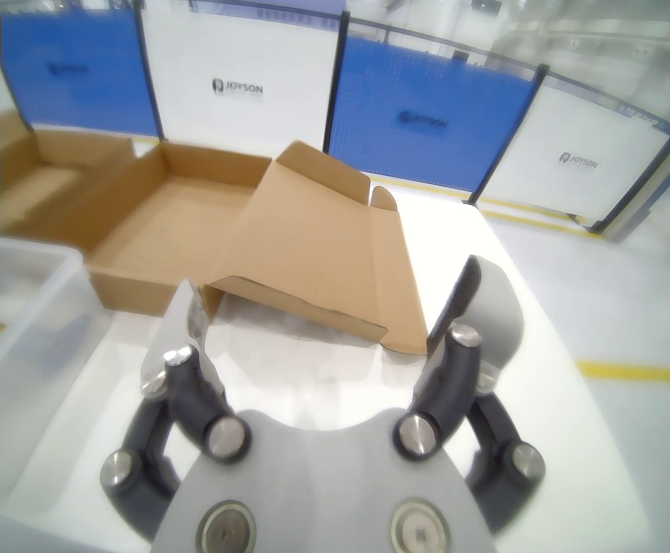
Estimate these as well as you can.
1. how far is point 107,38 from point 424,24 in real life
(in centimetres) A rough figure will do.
237 centimetres
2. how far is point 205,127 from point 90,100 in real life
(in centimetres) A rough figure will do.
105 centimetres
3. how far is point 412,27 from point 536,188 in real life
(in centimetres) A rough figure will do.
191 centimetres
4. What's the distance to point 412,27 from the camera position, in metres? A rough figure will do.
1.67 metres
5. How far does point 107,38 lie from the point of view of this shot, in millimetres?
1713 millimetres
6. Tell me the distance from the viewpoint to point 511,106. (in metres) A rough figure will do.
1.94 metres
